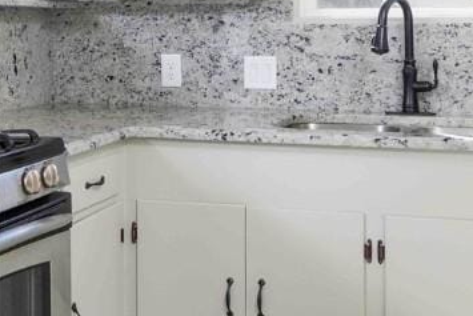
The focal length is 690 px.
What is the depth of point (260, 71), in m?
2.61
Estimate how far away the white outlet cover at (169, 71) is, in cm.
271.1
